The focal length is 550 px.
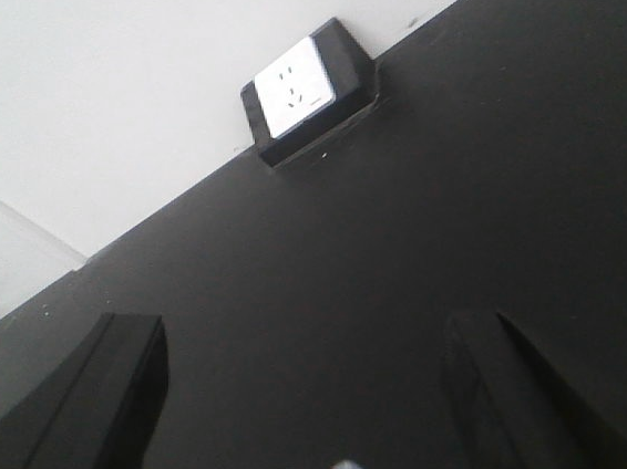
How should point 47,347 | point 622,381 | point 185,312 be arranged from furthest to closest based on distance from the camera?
point 47,347 → point 185,312 → point 622,381

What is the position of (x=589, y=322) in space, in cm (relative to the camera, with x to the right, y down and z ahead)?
(12.4, 3.9, 25.1)

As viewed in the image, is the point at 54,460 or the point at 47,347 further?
the point at 47,347

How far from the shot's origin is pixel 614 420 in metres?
0.077

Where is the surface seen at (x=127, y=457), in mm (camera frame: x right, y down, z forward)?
(-29, 35, 89)

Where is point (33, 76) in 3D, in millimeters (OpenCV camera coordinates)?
(-332, -188, 638)

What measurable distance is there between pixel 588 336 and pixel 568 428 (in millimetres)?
187

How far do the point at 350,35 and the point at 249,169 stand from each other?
0.191 metres

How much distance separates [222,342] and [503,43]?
33.4cm

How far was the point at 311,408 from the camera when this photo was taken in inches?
13.27

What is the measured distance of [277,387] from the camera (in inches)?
14.59

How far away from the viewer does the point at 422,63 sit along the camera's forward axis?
51.3 cm

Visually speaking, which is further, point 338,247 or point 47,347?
point 47,347

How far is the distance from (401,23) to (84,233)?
556 millimetres

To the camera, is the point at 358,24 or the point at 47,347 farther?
the point at 47,347

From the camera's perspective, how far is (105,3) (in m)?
0.569

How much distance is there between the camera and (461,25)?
1.665 feet

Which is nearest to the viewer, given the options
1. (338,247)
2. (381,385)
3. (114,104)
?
(381,385)

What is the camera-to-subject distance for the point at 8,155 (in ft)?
2.389

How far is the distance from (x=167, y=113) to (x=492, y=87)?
1.320 ft

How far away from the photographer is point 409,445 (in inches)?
10.90

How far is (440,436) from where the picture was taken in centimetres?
26.9

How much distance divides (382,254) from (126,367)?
29.8 cm
